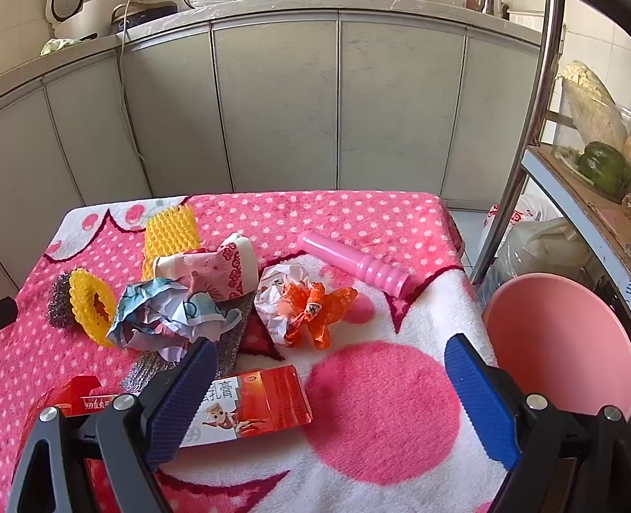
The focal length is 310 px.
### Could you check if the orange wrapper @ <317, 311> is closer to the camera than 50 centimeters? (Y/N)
Y

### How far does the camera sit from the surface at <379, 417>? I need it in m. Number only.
0.179

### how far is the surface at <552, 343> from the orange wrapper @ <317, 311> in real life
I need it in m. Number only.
0.364

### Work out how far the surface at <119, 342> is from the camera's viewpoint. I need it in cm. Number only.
16.6

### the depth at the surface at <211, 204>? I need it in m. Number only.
0.340

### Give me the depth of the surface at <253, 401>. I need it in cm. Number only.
16.8

